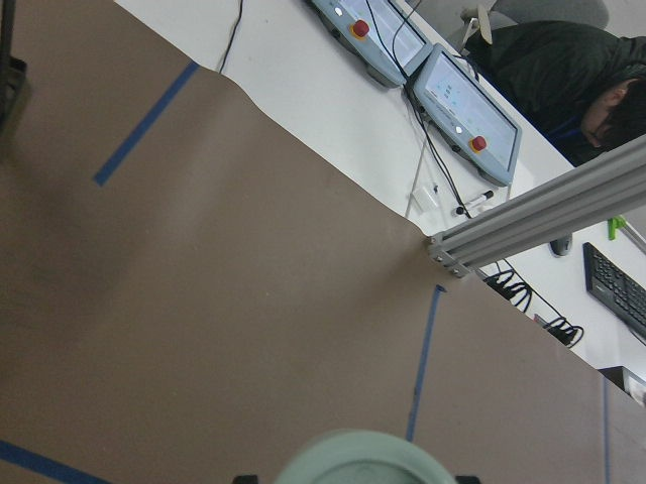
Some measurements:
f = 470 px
**Question:** Work out how far the point at (274,382) is from the camera's viewpoint.
**Answer:** 43.1 cm

**Question:** Please give distance of the point at (87,258) from the point at (71,461).
**Answer:** 14.9 cm

**Question:** If I'm looking through this camera, how far away is the point at (408,143)?
**Answer:** 88.2 cm

**Question:** how far is the point at (492,61) from the point at (27,427) in real life
**Answer:** 166.2 cm

**Question:** Between the point at (408,143) and the point at (274,382), how far is it?
**Answer:** 58.8 cm

**Question:** Which is further into the scene, the point at (492,61) or the point at (27,427)?
**Answer:** The point at (492,61)

**Question:** Does the gap between the lens and the point at (87,258) exceed 90 cm?
**Answer:** No

**Question:** 70 cm — is the point at (580,44) closer than that to the camera?
**Answer:** No

